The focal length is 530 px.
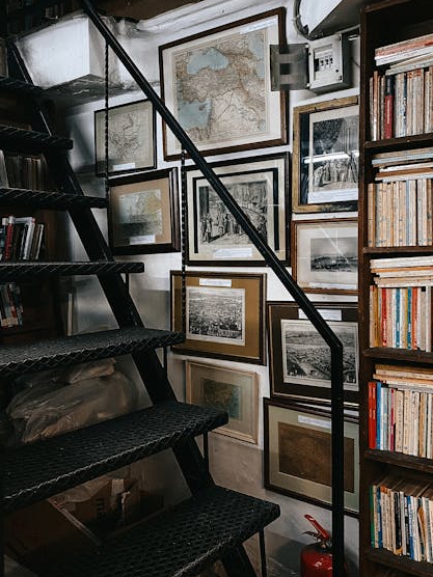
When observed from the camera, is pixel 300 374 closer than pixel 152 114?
Yes

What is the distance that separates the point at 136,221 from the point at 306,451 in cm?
134

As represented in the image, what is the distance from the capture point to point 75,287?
115 inches

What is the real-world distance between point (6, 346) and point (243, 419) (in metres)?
1.04

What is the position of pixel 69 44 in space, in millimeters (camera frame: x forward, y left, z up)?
(2364, 664, 1102)

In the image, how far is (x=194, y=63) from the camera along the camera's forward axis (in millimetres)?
2292

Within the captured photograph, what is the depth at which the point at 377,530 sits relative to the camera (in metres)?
1.70

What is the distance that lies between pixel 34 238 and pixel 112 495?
1.25 meters

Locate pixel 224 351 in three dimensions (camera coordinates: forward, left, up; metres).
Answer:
(2.32, -0.04, -0.27)

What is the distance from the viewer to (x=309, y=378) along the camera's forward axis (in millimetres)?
2074

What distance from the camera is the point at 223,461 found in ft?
7.80

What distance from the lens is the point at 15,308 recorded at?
8.55 ft

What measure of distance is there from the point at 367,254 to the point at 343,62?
72 cm

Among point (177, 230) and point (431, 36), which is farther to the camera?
point (177, 230)

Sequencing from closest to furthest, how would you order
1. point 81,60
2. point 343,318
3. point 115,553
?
point 115,553
point 343,318
point 81,60

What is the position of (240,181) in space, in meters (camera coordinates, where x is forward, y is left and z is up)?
(2.21, -0.10, 0.45)

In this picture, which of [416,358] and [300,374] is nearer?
[416,358]

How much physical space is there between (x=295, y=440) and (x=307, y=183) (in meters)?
1.02

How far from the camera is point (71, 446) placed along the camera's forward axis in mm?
1480

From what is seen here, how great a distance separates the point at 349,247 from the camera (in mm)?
1930

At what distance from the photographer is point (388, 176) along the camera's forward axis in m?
1.65

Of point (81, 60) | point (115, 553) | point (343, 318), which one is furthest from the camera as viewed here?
point (81, 60)

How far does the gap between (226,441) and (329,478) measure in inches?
20.2
